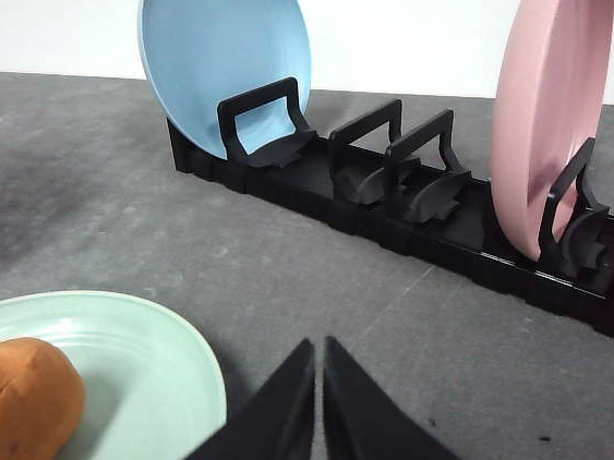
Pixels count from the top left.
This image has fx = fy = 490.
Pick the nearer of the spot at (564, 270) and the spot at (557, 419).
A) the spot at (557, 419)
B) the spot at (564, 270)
A)
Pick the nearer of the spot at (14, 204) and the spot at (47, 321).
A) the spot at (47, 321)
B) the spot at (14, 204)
A)
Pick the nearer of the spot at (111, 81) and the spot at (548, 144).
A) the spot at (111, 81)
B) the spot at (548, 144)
B)
